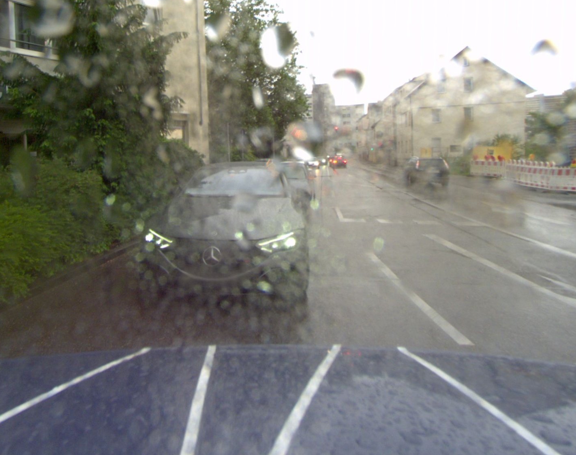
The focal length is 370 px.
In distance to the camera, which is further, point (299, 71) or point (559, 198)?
point (299, 71)

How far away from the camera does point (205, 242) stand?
380 centimetres

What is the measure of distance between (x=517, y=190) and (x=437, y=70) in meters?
33.5

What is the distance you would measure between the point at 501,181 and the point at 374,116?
48.7 metres

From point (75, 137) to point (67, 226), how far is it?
1970mm

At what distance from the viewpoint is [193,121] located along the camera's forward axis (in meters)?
16.6

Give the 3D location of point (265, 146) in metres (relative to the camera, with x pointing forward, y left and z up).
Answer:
(38.69, 2.66, 8.60)

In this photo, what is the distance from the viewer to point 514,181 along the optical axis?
21101 millimetres

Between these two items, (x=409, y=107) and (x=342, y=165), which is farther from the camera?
(x=342, y=165)

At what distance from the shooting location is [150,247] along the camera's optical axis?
12.5ft

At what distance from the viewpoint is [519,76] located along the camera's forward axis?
37.4m

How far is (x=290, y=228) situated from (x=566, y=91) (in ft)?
312

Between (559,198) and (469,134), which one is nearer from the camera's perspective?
(559,198)

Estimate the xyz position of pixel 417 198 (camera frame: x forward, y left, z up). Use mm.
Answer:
(15567, -4752, 1216)

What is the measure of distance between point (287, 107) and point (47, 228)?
85.9ft

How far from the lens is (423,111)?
39.1 meters

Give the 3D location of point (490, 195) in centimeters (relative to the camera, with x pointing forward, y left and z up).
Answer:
(2506, -1164, 218)

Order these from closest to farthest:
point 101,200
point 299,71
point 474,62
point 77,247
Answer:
point 77,247, point 101,200, point 299,71, point 474,62

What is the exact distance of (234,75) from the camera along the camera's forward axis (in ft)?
77.4

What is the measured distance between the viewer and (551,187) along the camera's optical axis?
707 inches

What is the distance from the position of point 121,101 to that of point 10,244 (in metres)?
3.67

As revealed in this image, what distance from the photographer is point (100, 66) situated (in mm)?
5339

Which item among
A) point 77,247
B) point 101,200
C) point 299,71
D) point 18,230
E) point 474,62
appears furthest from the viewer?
point 474,62
